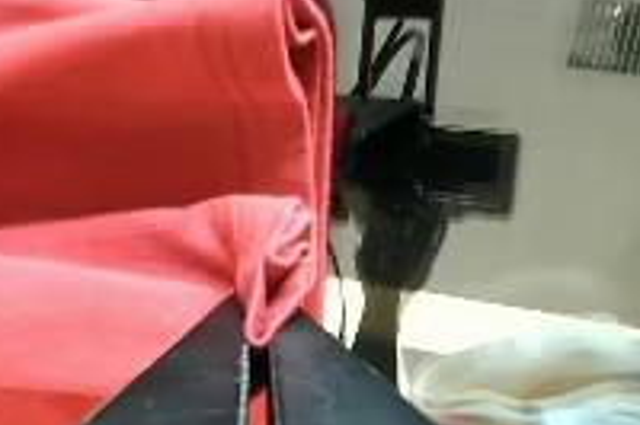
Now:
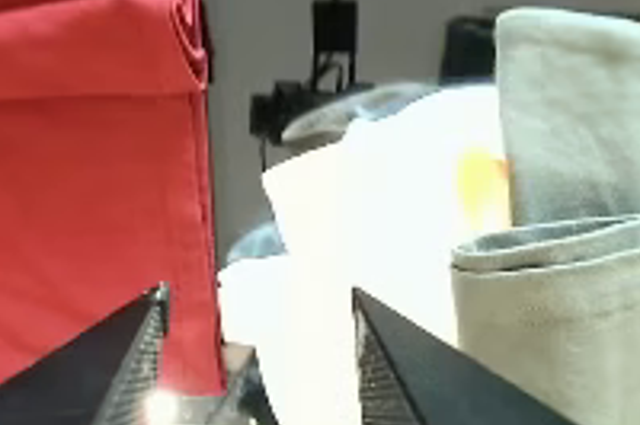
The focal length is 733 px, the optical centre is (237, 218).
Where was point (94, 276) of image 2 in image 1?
out of view
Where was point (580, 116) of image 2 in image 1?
out of view
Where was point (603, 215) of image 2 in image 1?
out of view
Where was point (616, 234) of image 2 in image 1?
out of view
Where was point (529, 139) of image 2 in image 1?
out of view
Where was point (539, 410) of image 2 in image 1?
on the gripper
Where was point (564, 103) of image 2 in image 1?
out of view
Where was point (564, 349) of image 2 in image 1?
out of view
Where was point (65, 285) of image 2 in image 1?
out of view
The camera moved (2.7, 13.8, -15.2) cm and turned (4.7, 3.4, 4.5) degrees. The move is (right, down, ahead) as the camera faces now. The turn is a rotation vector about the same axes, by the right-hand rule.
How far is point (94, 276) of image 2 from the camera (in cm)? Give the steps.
Same point in image 1: out of view, so can't triangulate
Estimated depth ≈ 40.1 cm
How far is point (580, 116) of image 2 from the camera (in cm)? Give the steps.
Same point in image 1: out of view, so can't triangulate
Estimated depth ≈ 27.5 cm
